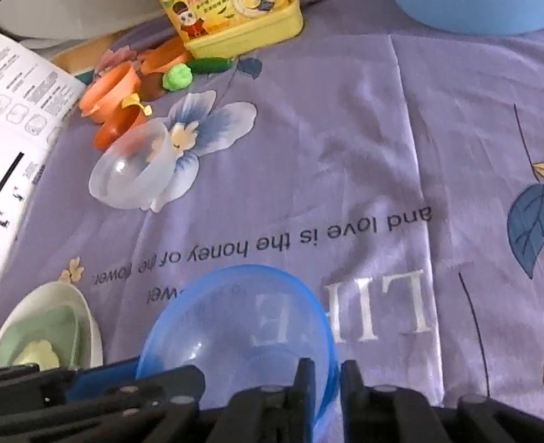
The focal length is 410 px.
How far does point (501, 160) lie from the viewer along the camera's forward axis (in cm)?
24.3

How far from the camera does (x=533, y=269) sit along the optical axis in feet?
0.631

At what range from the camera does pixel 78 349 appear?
0.274 meters

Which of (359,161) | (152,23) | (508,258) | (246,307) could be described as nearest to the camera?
(246,307)

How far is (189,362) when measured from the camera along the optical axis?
173 mm

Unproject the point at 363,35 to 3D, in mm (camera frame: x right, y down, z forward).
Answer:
(90, -199, 395)

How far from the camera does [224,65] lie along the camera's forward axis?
0.461 meters

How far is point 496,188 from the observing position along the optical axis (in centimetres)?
23.0

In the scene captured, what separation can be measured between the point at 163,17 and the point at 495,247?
1.814 ft

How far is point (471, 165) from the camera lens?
25.0 cm

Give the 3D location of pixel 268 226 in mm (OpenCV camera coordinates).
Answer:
(-2, 3, 290)

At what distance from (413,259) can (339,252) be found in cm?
4.8

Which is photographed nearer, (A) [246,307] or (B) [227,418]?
(B) [227,418]

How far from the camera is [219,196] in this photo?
0.331 m

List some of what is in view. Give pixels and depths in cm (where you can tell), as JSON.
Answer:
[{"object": "white oval dish", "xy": [92, 325], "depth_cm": 27.8}, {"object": "clear plastic bowl", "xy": [133, 168]}, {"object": "clear blue bowl", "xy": [241, 331]}]

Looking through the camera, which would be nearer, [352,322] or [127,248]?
[352,322]

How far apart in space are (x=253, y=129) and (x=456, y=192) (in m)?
0.194

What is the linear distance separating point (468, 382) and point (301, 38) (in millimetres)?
406
